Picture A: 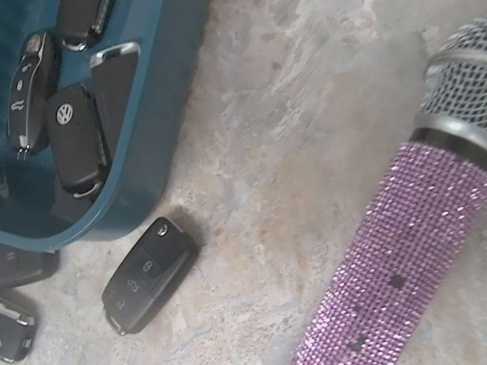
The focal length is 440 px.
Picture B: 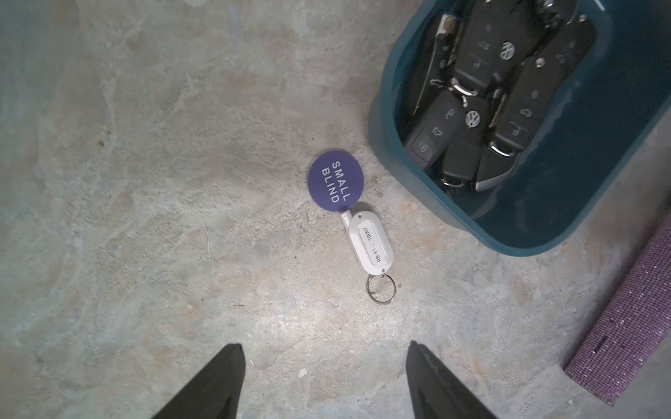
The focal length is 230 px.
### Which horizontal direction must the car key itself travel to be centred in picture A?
Right.

